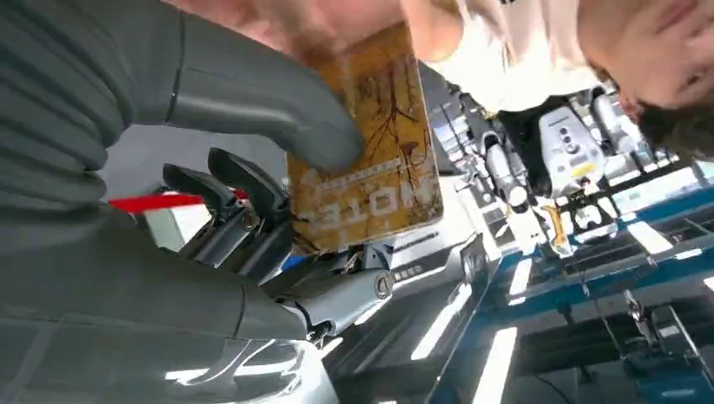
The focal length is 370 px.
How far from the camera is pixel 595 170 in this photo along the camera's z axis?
5.540 ft

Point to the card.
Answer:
(371,161)

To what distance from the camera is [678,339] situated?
152.3 cm
